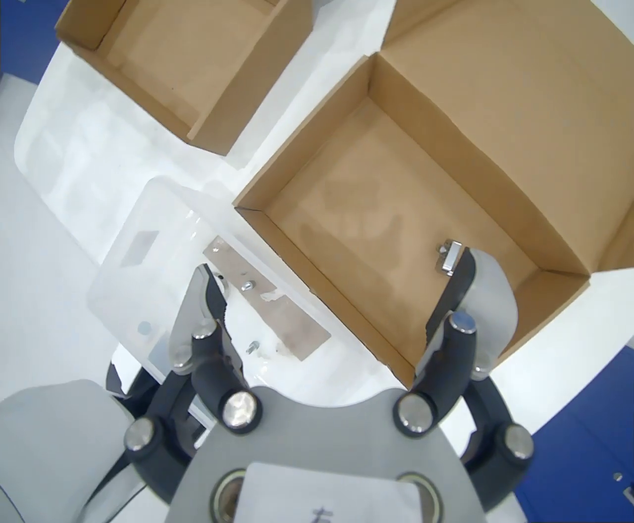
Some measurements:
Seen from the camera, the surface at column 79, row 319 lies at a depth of 1246 mm.
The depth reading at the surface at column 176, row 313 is 367 mm.
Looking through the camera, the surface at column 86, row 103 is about 357 mm away.
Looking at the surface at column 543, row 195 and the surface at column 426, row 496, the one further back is the surface at column 543, row 195.
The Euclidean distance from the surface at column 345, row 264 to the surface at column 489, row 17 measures 317 mm.
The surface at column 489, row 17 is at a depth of 238 mm.
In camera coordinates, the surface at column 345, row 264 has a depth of 314 mm.
